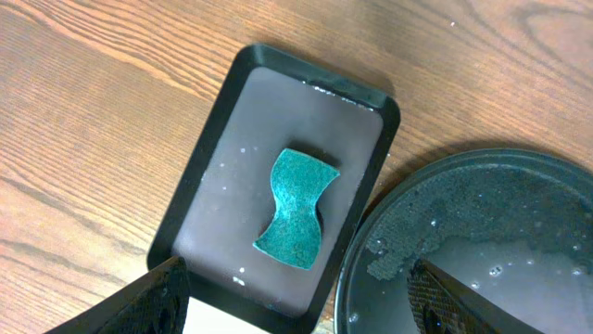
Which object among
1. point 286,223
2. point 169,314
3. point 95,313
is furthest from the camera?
point 286,223

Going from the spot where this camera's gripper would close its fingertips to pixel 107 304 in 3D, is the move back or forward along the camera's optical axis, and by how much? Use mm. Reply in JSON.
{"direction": "back", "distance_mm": 32}

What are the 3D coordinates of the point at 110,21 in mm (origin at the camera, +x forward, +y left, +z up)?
(370, 234, 181)

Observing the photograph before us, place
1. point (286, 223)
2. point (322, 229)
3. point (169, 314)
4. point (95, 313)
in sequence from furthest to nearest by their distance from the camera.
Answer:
point (322, 229)
point (286, 223)
point (169, 314)
point (95, 313)

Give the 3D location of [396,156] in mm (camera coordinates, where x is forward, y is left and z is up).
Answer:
(352, -114, 13)

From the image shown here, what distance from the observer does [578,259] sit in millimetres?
334

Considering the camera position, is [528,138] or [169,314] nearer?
[169,314]

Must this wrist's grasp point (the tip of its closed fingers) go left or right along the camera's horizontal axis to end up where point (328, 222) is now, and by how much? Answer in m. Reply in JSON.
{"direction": "right", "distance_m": 0.035}

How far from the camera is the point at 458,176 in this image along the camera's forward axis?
343 millimetres

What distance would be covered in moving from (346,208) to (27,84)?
41.7 cm

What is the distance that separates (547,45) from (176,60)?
1.464 ft

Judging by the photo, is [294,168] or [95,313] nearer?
[95,313]

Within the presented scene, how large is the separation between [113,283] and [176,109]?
21.5 centimetres

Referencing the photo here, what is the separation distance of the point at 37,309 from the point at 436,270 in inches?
17.78

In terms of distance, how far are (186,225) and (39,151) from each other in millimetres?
204

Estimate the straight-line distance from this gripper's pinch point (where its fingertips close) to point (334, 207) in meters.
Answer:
0.254

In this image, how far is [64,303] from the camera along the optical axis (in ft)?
1.134

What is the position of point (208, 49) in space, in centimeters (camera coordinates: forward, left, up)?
(36.5, 11.0, 14.3)

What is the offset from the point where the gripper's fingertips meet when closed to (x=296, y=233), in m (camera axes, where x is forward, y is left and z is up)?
(0.223, 0.001, -0.036)

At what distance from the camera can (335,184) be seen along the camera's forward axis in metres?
0.348

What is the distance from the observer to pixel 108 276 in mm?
347

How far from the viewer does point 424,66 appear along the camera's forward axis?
35.8 centimetres

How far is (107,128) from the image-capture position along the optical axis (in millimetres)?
360

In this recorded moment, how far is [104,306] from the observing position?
0.207ft

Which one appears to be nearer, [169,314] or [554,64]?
[169,314]

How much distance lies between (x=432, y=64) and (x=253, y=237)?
0.293 m

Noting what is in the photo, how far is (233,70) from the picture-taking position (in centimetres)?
33.1
